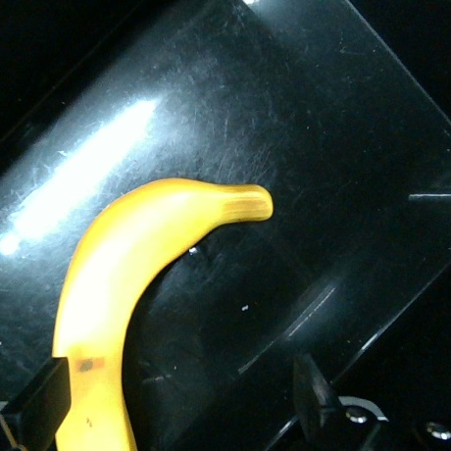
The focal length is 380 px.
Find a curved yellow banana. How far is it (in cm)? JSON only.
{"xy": [162, 218], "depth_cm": 16.7}
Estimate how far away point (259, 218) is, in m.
0.18
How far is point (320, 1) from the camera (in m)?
0.20
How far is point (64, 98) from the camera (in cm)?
18.9
